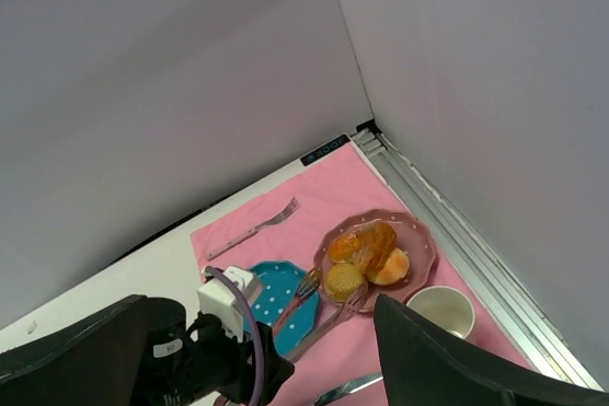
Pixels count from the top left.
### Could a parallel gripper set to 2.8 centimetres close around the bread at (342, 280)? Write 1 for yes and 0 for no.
0

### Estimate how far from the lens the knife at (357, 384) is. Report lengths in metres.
0.603 metres

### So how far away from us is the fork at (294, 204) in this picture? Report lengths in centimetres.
84.9 centimetres

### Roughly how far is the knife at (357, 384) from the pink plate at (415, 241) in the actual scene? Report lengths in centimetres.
24.5 centimetres

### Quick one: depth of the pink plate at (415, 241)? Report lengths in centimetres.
68.3 centimetres

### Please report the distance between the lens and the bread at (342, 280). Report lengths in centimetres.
65.4 centimetres

